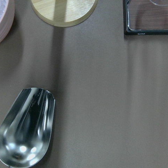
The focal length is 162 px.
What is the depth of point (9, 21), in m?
0.29
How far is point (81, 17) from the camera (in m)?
0.34
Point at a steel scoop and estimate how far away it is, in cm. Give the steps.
Pixel: (26, 128)
Edge pixels: (5, 116), (50, 140)
Size in the image = √((50 - 5)² + (140 - 116)²) = 51 px
Actual size ≈ 9.6 cm
Depth = focal length × actual size / size in the image = 162 × 9.6 / 51 = 30.5 cm
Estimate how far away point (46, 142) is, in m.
0.31
